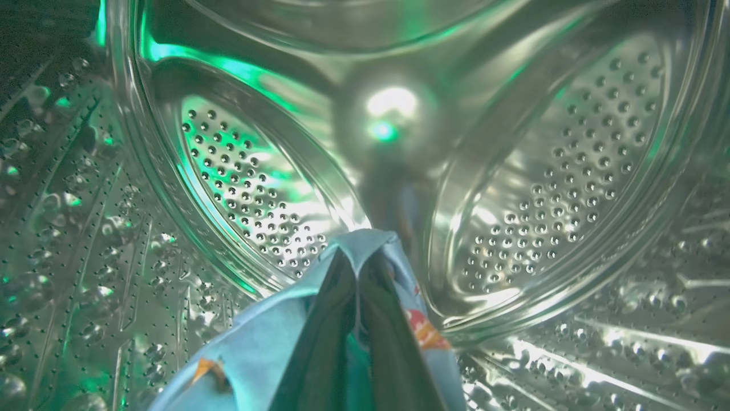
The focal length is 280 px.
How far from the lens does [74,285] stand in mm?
206

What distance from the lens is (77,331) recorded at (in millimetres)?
196

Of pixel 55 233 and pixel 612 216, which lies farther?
pixel 612 216

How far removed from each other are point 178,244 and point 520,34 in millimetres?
378

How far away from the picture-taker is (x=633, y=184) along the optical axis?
0.781 ft

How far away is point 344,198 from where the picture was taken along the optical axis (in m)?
0.302

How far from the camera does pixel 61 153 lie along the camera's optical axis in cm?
21.2

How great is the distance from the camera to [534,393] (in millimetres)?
248

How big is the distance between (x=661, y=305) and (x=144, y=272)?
0.448 m

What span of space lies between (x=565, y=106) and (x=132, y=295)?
412 mm

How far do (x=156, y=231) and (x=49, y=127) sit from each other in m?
0.124

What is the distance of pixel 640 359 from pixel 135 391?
1.302 feet

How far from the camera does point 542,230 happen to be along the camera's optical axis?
27.9 cm

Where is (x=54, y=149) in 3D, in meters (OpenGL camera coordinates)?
(-0.240, 0.037, -0.206)

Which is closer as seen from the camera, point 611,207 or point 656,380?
point 656,380

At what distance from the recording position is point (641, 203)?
9.47 inches

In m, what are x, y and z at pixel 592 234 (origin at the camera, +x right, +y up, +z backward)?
(0.225, -0.037, -0.267)

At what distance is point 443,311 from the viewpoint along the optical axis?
336 millimetres

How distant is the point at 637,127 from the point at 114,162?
46.2 centimetres

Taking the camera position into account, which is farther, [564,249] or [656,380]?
[564,249]

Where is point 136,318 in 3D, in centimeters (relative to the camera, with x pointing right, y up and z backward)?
(-19.5, -10.5, -23.5)
